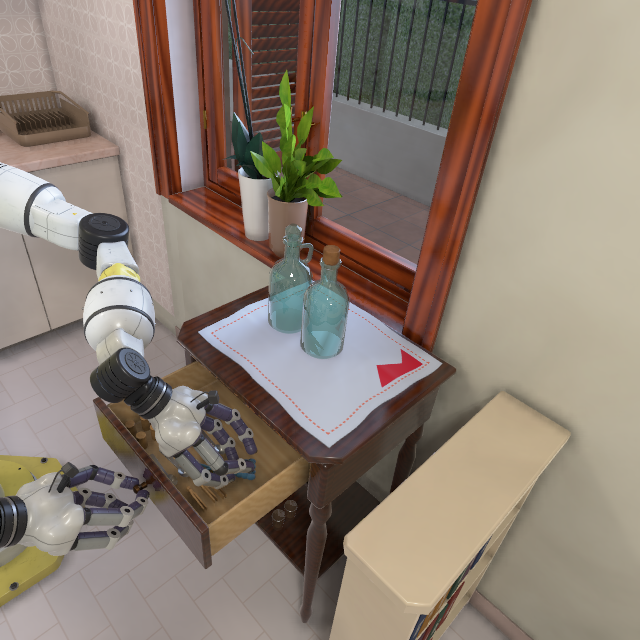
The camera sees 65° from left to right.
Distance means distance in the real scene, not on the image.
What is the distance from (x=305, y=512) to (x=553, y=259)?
110.2cm

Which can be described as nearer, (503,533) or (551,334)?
(551,334)

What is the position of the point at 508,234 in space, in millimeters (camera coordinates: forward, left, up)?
(1077, -405, 184)

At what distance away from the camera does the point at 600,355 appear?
103.3cm

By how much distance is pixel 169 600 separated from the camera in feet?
5.22

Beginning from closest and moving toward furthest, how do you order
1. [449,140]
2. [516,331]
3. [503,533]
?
[449,140]
[516,331]
[503,533]

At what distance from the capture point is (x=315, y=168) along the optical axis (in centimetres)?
142.5

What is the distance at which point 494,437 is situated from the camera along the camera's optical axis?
1112mm

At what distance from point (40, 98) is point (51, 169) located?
1.787 feet

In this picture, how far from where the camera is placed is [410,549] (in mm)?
888

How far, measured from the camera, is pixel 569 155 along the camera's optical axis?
931mm

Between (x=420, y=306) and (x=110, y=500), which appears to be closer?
(x=110, y=500)

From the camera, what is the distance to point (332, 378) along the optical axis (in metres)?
1.22

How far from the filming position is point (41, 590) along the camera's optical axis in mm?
1585

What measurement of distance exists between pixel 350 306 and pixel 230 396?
42.8 centimetres

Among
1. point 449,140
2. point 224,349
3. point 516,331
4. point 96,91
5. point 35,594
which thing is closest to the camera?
point 449,140

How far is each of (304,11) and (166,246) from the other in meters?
1.22

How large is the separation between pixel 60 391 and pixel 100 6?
5.229ft

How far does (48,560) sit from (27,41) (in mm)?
2250

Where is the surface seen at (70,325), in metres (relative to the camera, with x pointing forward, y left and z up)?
(2.629, 1.309, -0.029)

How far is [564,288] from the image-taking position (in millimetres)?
1033

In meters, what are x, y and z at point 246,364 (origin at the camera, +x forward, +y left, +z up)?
(1.232, 0.181, -0.109)

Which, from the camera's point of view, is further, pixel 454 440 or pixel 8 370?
pixel 8 370
